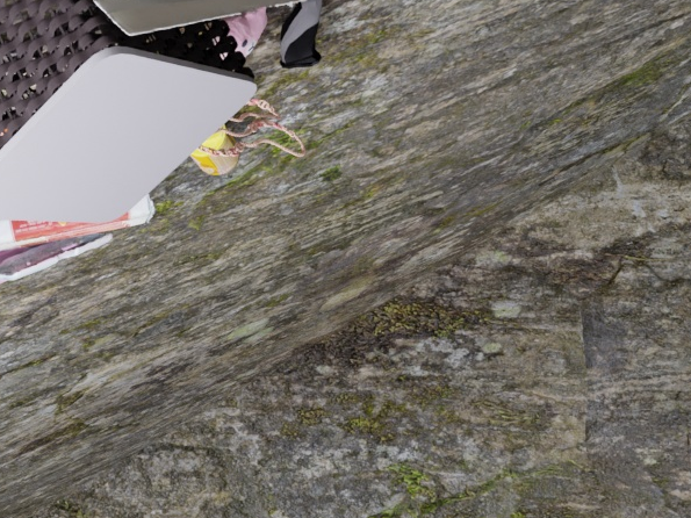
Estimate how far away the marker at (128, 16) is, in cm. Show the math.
Edge pixels: (92, 1), (175, 27)
Real size across the view ~ 9.7 cm
Size in the image = sqrt((175 - 92)**2 + (27 - 1)**2) = 87 px
Focal length ~ 1070 px
Distance = focal length * real size / size in the image = 1070 * 9.7 / 87 = 119.3 cm
